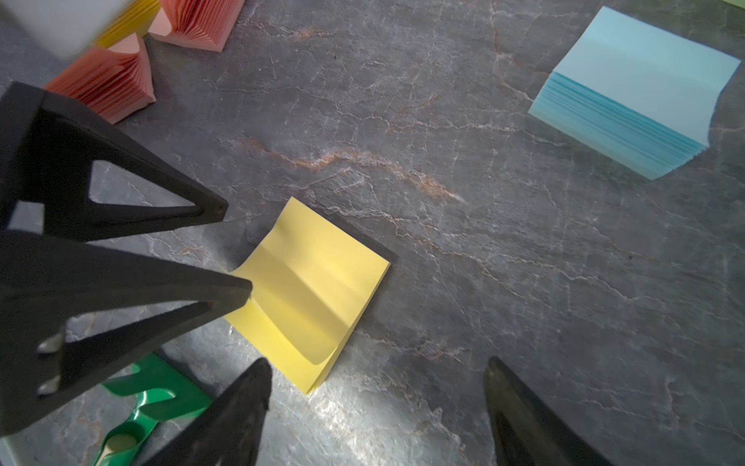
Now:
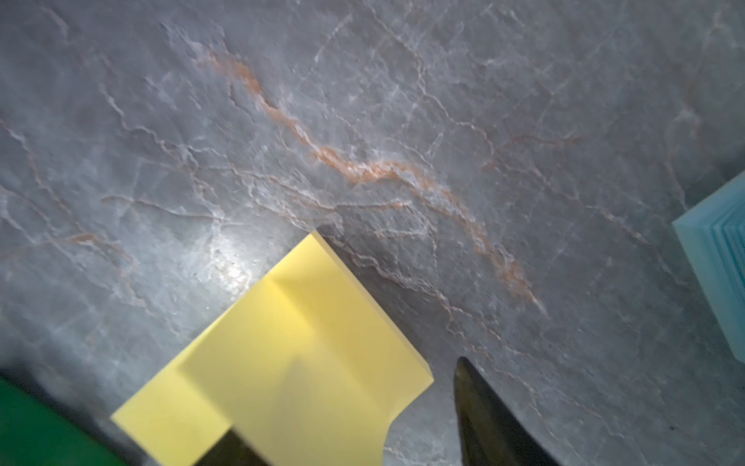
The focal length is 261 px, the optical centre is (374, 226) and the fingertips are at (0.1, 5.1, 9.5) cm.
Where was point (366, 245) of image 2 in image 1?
[330, 200]
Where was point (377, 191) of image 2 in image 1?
[329, 169]
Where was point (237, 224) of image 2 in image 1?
[258, 215]
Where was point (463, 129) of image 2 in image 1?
[368, 121]
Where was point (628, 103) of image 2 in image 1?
[459, 67]
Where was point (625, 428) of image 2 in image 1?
[582, 270]
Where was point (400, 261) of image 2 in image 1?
[352, 202]
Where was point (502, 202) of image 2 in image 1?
[405, 146]
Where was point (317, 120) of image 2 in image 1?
[291, 148]
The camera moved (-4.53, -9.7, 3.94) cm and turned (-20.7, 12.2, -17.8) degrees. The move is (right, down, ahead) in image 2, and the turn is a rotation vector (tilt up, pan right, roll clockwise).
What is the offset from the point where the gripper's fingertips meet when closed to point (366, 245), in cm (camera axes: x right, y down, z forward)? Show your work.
In image 1: (330, 200)
Lens distortion: small
With the camera's turn undone = (330, 200) rotated by (20.7, -12.2, 17.8) degrees = (289, 68)
Disparity in y = 68 - 245 = -177 px
Pixels from centre = 68 - 226 = -158 px
Depth = (focal length * move down - pixels from centre * move ahead) / disparity = (261 * (-9.7) - (-158) * 3.94) / (-177) = (-2531.7 - (-622.52)) / (-177) = -1909.18 / (-177) = 10.8 cm
Right of the camera = (x - centre x) * depth / focal length = (366 - 374) * 10.8 / 261 = -0.3 cm
Down from the camera = (y - centre y) * depth / focal length = (245 - 226) * 10.8 / 261 = 0.8 cm
Offset = (right, down, depth) - fingertips = (-0.3, 0.8, 10.8) - (0.1, 5.1, 9.5) = (-0.4, -4.3, 1.3) cm
Would the fingertips close on that exact spot? no
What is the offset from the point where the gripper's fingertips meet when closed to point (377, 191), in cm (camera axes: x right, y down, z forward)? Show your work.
In image 1: (329, 169)
Lens distortion: small
With the camera's turn undone = (329, 169) rotated by (20.7, -12.2, 17.8) degrees = (297, 25)
Disparity in y = 25 - 191 = -166 px
Pixels from centre = 25 - 226 = -201 px
Depth = (focal length * move down - pixels from centre * move ahead) / disparity = (261 * (-9.7) - (-201) * 3.94) / (-166) = (-2531.7 - (-791.94)) / (-166) = -1739.76 / (-166) = 10.5 cm
Right of the camera = (x - centre x) * depth / focal length = (377 - 374) * 10.5 / 261 = 0.1 cm
Down from the camera = (y - centre y) * depth / focal length = (191 - 226) * 10.5 / 261 = -1.4 cm
Offset = (right, down, depth) - fingertips = (0.1, -1.4, 10.5) - (0.1, 5.1, 9.5) = (0.0, -6.5, 1.0) cm
Would the fingertips close on that exact spot? no
